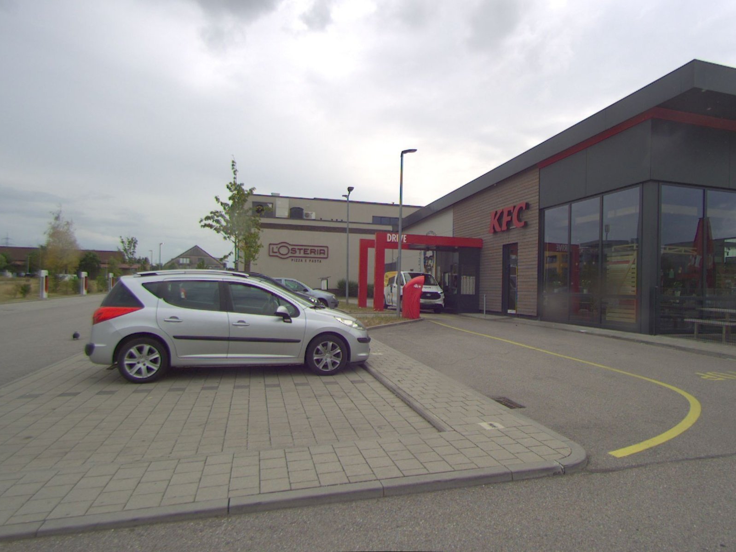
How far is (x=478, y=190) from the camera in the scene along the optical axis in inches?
842

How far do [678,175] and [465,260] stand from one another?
10093mm

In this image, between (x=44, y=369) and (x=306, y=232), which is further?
(x=306, y=232)

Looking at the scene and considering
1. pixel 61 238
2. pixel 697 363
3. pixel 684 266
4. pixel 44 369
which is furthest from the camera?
pixel 61 238

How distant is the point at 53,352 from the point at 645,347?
11915 mm

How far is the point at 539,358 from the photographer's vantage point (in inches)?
329

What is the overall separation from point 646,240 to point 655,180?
5.39ft

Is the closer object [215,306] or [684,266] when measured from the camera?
[215,306]

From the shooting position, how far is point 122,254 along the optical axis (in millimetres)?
49832

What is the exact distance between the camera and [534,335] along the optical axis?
11.6 meters

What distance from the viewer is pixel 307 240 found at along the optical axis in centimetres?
4359

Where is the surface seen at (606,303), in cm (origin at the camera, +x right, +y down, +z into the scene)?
(1228, 137, 2269)

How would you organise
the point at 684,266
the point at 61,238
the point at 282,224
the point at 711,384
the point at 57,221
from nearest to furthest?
the point at 711,384 → the point at 684,266 → the point at 282,224 → the point at 61,238 → the point at 57,221

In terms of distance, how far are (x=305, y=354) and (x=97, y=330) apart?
274 cm

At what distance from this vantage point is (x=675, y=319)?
37.1ft

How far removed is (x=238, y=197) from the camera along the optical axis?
55.6 feet

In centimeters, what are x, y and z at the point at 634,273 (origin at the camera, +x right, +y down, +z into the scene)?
(753, -7, 1240)

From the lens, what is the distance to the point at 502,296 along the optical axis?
19.4 metres

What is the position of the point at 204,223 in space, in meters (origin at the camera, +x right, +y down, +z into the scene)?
(-5.80, -1.79, 16.55)

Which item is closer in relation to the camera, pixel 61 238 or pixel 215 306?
pixel 215 306

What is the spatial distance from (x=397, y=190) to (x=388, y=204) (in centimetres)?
3327

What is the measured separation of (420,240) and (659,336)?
1120 cm

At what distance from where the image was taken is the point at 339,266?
145 feet
